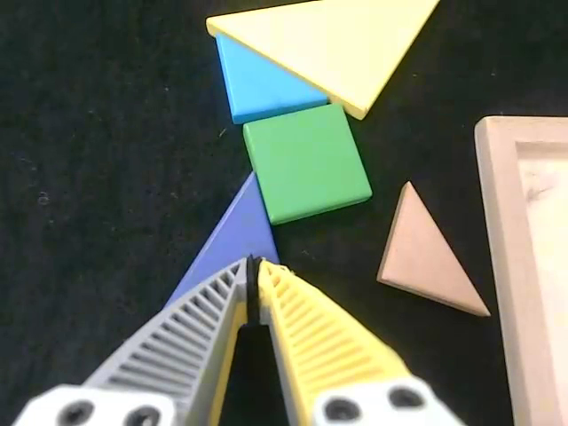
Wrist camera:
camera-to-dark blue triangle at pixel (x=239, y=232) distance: 0.13 m
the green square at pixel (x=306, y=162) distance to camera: 0.13 m
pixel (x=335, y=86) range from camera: 0.14 m
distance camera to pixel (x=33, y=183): 0.14 m
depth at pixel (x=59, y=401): 0.07 m
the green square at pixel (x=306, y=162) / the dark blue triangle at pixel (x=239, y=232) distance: 0.03 m
